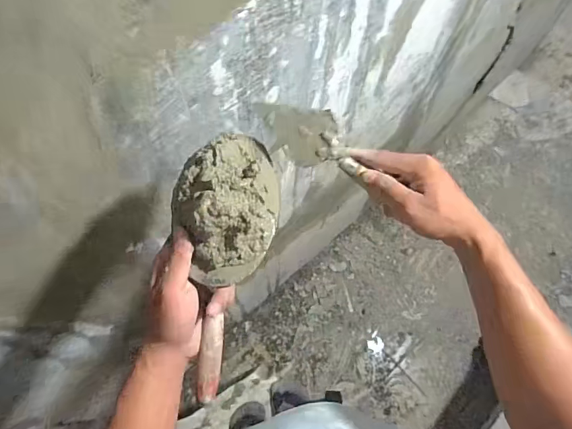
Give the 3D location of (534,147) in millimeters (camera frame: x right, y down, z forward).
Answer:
(1355, -364, 2274)

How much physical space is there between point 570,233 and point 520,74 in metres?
0.843

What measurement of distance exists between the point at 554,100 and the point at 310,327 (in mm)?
1766

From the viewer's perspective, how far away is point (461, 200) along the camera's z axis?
0.440m

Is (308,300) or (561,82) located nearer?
(308,300)

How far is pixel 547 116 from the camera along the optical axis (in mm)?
2244

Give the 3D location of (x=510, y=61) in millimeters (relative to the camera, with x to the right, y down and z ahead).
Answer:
(1077, -734, 1997)

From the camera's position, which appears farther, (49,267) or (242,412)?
(242,412)

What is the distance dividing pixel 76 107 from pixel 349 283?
165.8 centimetres

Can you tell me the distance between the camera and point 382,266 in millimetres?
1961

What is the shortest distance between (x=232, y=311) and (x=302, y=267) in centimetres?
41.7

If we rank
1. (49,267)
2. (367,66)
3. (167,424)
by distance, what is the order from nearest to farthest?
(167,424)
(49,267)
(367,66)

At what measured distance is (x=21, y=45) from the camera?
33.2 centimetres

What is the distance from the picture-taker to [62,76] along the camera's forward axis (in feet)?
1.230

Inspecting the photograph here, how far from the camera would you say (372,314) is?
6.211 ft

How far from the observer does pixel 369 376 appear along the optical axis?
178.9cm

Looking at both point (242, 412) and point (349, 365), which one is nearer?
point (242, 412)

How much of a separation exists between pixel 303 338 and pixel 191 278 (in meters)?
1.522

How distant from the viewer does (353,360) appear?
181.4 cm

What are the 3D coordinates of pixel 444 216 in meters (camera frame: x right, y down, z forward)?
(0.164, 0.002, 0.430)

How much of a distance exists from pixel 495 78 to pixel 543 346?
2000 mm

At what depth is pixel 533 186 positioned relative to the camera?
208.8 centimetres

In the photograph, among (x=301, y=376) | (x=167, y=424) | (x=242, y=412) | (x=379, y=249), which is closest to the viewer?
(x=167, y=424)
